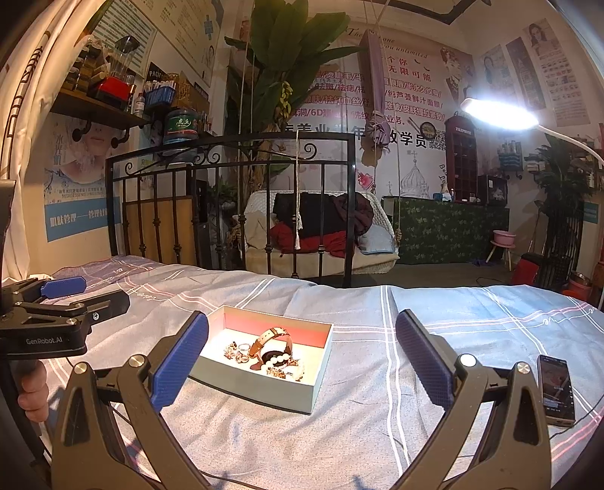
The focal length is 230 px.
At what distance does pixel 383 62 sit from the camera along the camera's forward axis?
7.526 feet

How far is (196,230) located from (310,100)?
229.4 cm

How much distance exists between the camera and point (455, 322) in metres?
0.37

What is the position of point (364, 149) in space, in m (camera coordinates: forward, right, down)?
(2.535, 0.751, -1.122)

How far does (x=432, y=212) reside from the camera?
2.25 m

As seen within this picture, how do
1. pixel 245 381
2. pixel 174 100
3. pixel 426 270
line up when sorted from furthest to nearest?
pixel 426 270, pixel 174 100, pixel 245 381

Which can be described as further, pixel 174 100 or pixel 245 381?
pixel 174 100

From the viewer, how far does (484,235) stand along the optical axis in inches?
87.92

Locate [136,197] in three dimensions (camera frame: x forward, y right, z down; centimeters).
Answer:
(103.3, -90.3, -25.4)

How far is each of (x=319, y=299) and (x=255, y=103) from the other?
1.93 meters

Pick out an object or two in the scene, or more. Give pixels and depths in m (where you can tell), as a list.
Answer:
- phone [555, 390]
- pearl bracelet [277, 360]
- brown-strapped watch [272, 334]: 0.298 m
- lamp [498, 112]

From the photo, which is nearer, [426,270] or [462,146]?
[426,270]

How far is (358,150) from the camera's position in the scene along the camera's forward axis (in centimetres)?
254.2

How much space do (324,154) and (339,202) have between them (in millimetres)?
1087

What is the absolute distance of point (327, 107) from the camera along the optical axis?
2.45 metres

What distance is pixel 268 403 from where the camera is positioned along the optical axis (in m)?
0.22

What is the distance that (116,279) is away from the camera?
56.0 cm

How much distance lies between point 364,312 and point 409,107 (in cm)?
302.7
